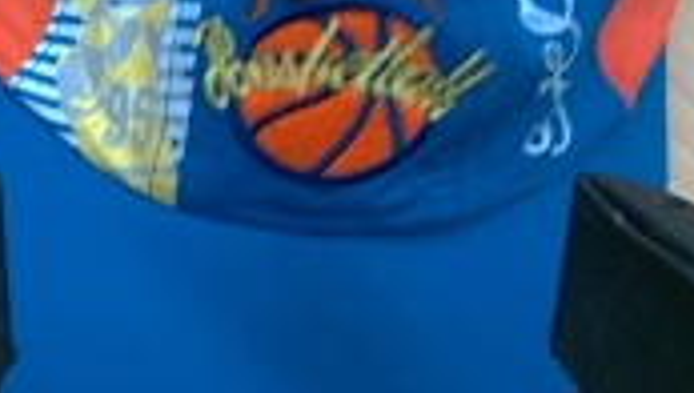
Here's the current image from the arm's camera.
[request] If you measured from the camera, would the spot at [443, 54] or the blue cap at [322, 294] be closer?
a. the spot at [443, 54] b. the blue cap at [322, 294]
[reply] a
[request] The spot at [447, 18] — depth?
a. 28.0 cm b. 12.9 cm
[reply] b
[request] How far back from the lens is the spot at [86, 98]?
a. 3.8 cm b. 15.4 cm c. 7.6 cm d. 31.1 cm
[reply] b
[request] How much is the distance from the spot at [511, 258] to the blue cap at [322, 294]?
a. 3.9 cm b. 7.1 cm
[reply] a
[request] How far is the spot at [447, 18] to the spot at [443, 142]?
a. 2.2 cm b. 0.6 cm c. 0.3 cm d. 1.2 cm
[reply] a
